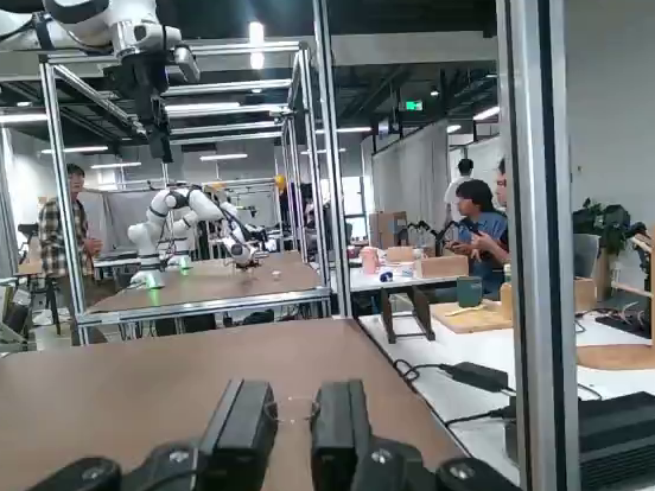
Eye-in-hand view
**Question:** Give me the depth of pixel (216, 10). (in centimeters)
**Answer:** 428.4 centimeters

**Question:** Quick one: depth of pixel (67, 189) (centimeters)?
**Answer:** 229.9 centimeters

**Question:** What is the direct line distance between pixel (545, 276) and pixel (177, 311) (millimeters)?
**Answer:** 2076 millimeters

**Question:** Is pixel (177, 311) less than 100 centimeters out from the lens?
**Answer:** No

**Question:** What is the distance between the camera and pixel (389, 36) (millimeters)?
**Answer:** 5600 millimeters

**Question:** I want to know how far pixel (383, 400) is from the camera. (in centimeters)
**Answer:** 87.3 centimeters

